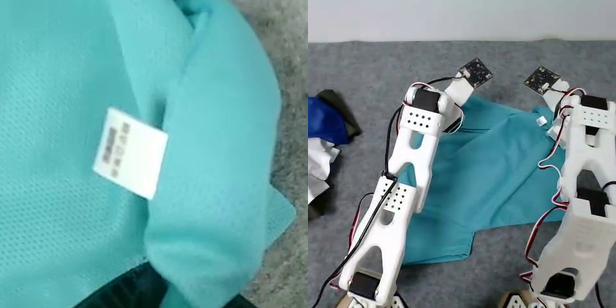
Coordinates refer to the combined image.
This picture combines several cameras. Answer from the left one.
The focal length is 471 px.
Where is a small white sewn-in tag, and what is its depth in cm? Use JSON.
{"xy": [130, 154], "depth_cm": 12.4}
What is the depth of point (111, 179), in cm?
12.9
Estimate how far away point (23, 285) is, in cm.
13.7
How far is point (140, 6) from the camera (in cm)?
12.1
